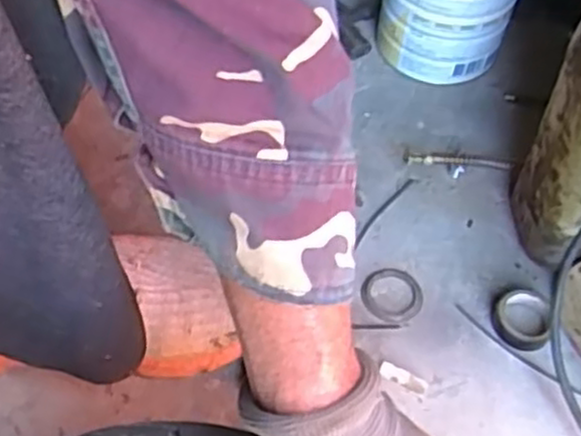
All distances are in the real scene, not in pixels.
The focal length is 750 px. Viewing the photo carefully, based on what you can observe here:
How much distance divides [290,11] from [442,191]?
1.483ft

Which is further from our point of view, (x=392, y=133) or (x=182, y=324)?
(x=392, y=133)

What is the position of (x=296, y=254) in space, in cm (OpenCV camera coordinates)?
(0.2, 1.3, 27.8)

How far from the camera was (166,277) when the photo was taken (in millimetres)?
567

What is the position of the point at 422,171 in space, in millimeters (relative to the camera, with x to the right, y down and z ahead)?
(120, -43, 694)

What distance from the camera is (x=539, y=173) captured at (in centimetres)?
60.6

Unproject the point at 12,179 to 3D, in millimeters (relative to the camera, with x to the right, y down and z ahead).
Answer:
(-132, -18, 345)

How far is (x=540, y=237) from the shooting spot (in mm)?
615

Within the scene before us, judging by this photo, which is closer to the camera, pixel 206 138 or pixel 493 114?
pixel 206 138

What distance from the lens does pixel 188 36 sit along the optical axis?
0.852ft

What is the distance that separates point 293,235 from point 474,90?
527mm

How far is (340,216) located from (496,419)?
34.7 centimetres

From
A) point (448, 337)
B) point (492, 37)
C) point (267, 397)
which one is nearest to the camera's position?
point (267, 397)

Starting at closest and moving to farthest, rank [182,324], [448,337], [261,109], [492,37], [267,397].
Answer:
[261,109] < [267,397] < [182,324] < [448,337] < [492,37]

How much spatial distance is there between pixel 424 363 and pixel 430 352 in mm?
11

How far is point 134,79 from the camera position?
280 mm

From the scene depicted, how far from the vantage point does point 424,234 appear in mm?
662

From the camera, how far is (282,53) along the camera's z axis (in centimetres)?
25.5

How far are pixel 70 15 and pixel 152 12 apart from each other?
0.186ft

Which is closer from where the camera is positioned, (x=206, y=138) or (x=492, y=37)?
(x=206, y=138)

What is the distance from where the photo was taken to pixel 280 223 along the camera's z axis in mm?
276

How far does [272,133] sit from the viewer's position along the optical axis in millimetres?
271
